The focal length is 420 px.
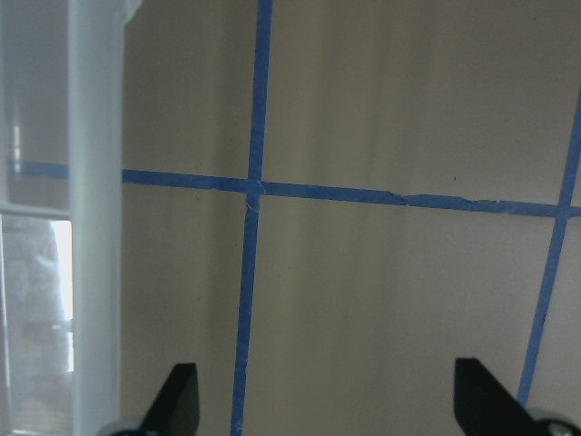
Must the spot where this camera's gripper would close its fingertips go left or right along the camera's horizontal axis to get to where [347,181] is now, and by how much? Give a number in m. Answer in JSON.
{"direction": "right", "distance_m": 0.029}

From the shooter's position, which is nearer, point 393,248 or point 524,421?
point 524,421

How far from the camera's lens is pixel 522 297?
33.9cm

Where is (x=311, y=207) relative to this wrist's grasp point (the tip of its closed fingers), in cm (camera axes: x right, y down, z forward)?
(0.3, -6.6, 15.8)

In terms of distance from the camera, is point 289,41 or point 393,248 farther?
point 393,248

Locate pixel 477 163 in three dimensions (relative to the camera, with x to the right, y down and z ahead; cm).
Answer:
(13.9, -4.1, 31.5)

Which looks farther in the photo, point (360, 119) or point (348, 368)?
point (348, 368)

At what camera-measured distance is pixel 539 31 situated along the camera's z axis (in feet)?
0.973

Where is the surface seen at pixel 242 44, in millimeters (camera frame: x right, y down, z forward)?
(-34, -120, 293)

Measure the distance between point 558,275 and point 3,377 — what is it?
17.92 inches

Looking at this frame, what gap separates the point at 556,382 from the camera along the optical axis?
1.172 ft

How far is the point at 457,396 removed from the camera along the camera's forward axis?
0.469ft

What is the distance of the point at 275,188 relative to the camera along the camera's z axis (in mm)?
315

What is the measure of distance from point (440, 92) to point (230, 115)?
15.2 centimetres

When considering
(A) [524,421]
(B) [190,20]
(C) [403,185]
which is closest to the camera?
(A) [524,421]

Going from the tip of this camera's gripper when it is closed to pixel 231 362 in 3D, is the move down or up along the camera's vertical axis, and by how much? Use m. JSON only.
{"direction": "down", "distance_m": 0.060}

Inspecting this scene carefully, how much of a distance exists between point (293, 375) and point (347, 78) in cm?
23.7

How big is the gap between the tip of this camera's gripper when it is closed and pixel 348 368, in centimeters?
20.2

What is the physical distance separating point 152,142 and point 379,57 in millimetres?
172

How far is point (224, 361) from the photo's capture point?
1.126 ft

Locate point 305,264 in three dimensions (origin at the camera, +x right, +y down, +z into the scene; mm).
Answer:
(10, 36, 328)

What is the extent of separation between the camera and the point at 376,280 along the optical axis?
33.2cm

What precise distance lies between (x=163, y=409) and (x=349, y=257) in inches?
8.96

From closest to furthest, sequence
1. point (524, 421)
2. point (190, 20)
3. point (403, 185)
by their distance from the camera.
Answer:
1. point (524, 421)
2. point (190, 20)
3. point (403, 185)

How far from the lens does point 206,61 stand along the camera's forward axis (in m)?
0.295

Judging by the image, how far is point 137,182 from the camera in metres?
0.311

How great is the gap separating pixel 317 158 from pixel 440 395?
0.740 ft
